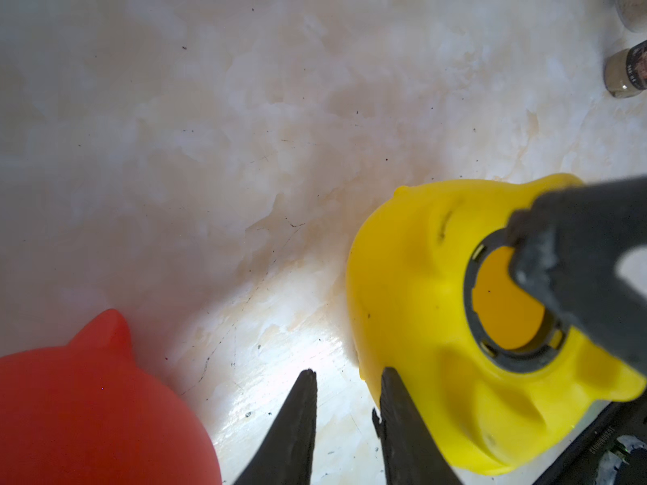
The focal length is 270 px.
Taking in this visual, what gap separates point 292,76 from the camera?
0.512ft

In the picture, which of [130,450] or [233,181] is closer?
[130,450]

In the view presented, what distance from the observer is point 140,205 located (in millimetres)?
143

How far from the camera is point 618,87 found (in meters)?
0.215

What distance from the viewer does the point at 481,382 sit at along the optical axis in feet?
0.265

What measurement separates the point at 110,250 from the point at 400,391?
14.5 centimetres

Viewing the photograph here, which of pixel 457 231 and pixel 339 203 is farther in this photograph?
pixel 339 203

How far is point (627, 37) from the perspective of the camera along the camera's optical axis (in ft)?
0.737

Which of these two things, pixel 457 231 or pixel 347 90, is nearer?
pixel 457 231

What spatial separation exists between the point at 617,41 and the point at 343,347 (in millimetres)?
352

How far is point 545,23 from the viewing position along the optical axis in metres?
0.200

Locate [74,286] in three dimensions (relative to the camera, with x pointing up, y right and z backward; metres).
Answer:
(-0.019, -0.117, -0.139)

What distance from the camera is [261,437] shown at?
6.55 inches

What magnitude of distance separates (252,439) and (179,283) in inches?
3.73

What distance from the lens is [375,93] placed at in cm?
16.9

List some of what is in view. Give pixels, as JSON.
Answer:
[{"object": "black ring", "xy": [501, 361]}]

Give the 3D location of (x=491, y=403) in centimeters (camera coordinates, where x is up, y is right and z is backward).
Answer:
(-4.5, 5.0, -7.8)

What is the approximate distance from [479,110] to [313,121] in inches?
5.01
